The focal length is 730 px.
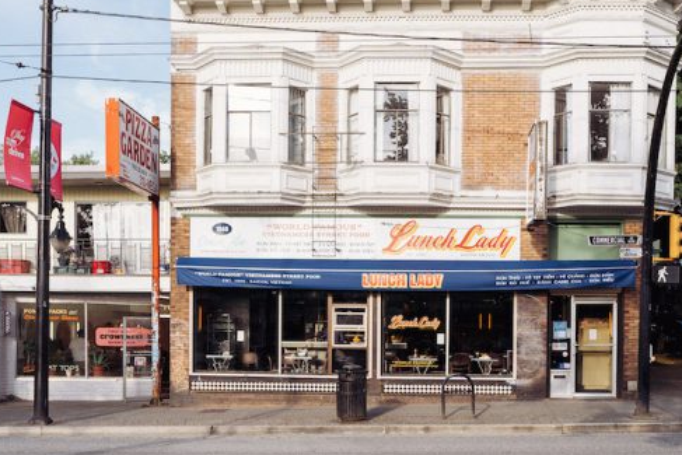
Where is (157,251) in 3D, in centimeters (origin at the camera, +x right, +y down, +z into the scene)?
(-385, 49, 1610)

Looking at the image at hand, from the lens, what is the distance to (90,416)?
14.8 metres

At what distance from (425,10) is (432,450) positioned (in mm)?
9460

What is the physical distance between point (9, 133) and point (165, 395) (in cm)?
638

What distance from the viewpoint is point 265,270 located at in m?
15.4

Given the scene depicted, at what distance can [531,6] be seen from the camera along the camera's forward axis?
49.9 ft

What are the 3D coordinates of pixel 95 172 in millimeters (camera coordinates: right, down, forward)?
(-5757, -1320, 18062)

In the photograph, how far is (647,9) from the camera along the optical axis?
47.6ft

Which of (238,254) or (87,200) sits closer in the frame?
(238,254)

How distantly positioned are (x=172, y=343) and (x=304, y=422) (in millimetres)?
4425

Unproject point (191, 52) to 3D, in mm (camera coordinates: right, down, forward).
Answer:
(-3280, -3889, 16501)

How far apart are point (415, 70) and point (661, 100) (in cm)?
541

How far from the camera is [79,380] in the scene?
58.8 feet

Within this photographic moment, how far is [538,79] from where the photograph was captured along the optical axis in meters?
15.3

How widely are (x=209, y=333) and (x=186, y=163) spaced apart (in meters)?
3.78

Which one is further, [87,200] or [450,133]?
[87,200]

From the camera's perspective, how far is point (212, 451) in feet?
35.4

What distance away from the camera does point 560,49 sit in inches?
589

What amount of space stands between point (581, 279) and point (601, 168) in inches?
90.9

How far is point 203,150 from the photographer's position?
16.4 m

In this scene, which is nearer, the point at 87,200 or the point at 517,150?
the point at 517,150
